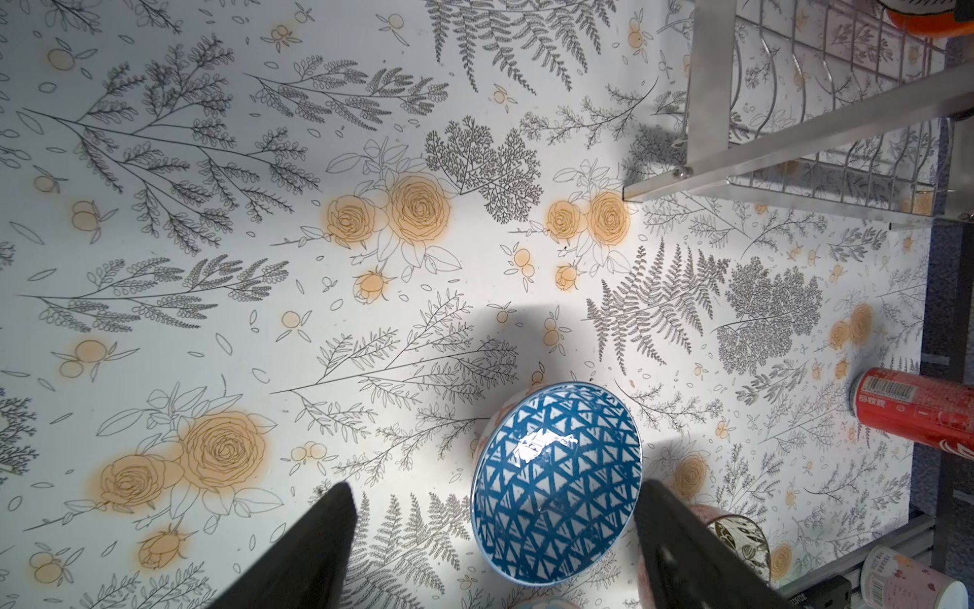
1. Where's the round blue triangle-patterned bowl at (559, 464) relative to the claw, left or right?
Right
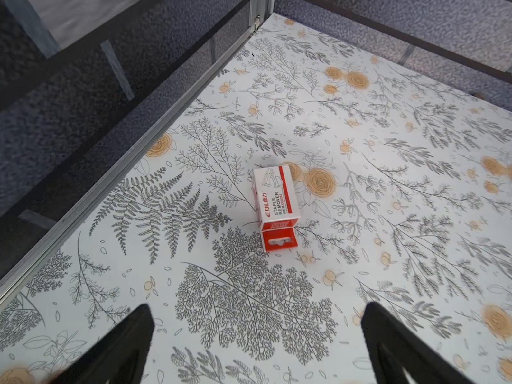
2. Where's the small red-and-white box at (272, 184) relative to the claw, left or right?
Right
